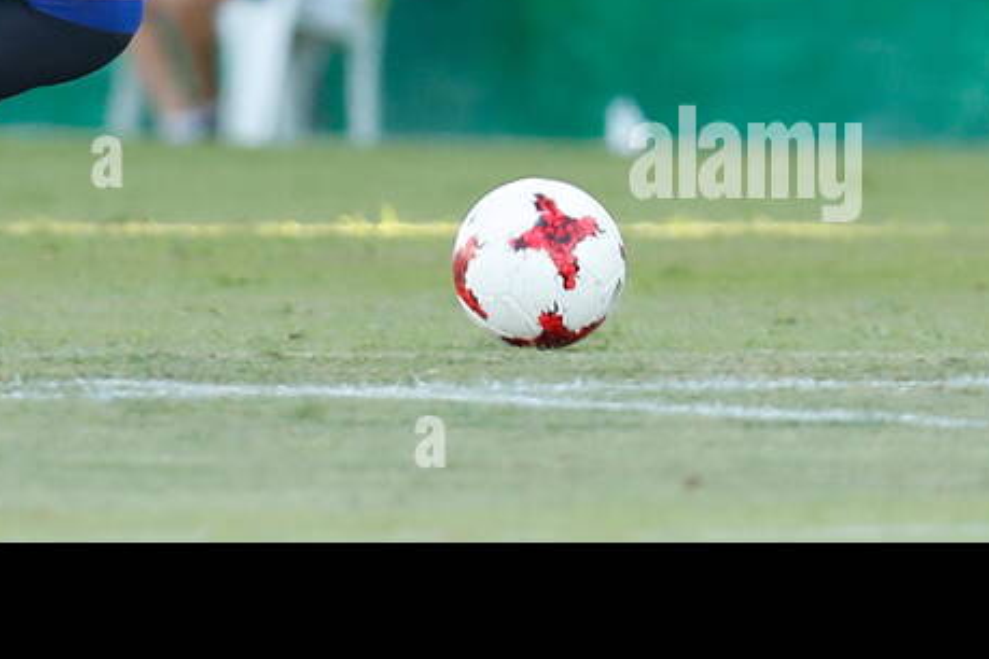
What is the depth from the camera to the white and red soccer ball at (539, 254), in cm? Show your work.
Edges: (451, 264), (626, 264)
Actual size parallel to the image plane: about 29.1 cm
Apparent size = 626 - 451 = 175 px
Focal length: about 5080 px
Distance = focal length * actual size / apparent size = 5080 * 29.1 / 175 = 844.7 cm
